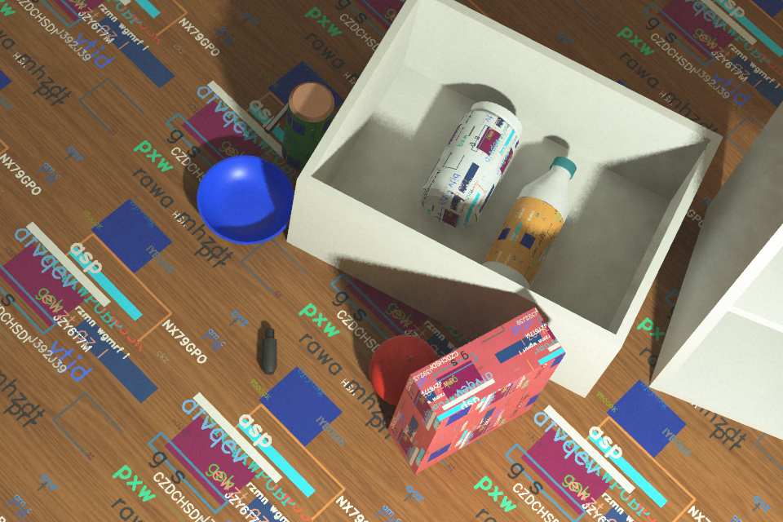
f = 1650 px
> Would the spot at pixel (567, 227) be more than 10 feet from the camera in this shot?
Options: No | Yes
No
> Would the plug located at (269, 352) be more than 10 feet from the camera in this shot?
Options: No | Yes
No
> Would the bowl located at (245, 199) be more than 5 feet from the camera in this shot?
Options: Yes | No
Yes
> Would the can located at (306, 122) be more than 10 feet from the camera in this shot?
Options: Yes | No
No
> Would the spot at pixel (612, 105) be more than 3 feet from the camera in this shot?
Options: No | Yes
Yes
